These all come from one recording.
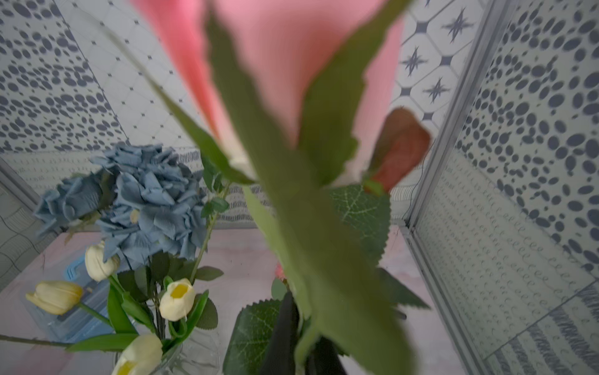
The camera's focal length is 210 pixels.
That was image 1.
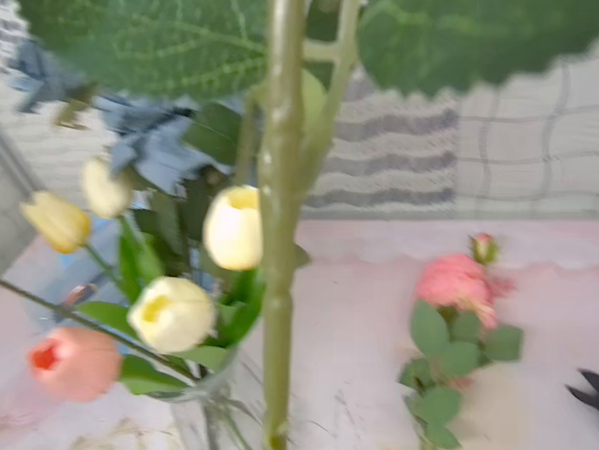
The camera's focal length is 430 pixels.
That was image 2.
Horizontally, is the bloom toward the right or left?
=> left
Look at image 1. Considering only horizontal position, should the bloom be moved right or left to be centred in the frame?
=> right
